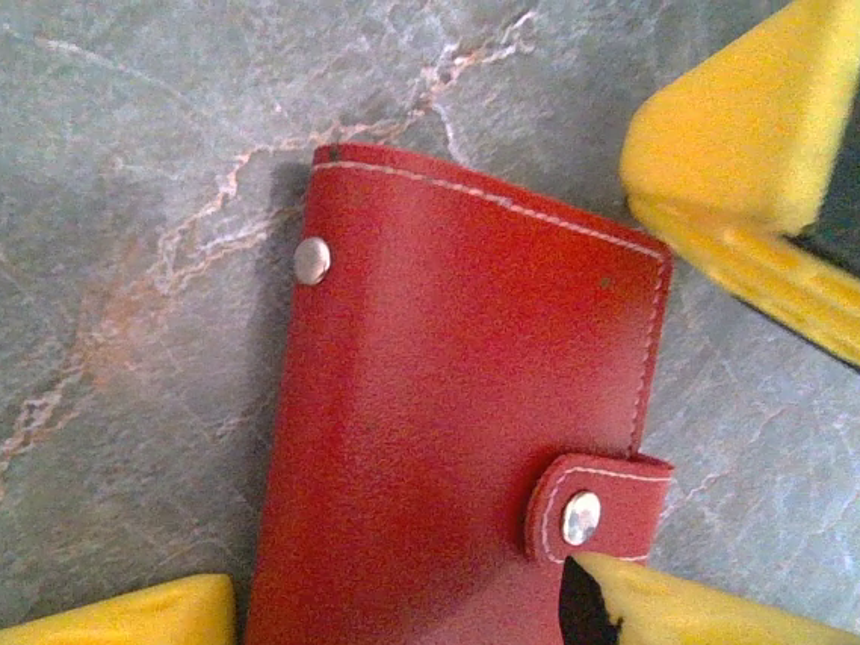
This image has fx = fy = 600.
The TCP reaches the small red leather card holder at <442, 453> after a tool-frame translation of 7 mm to the right, 21 mm up and 6 mm forward.
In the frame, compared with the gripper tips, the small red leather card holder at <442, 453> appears higher.
